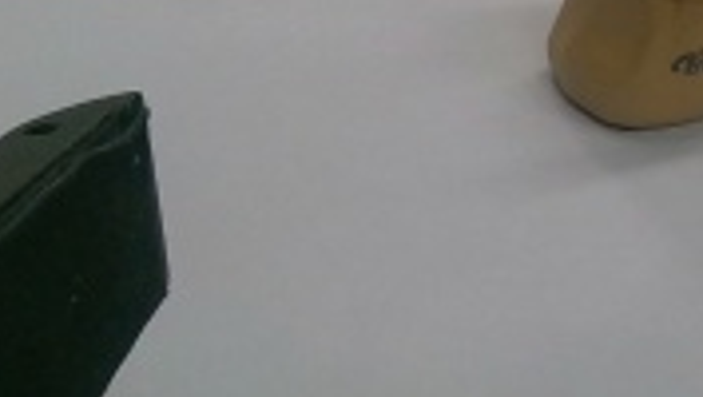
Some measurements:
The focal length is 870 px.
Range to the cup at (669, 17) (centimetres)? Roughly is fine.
30 cm.
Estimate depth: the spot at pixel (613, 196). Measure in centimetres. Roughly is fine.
30 cm.
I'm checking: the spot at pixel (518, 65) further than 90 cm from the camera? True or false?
False.
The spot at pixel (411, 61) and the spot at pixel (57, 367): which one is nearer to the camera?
The spot at pixel (57, 367).
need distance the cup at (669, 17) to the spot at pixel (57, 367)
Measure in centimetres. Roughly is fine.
27 cm.
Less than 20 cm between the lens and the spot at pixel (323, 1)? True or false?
False.
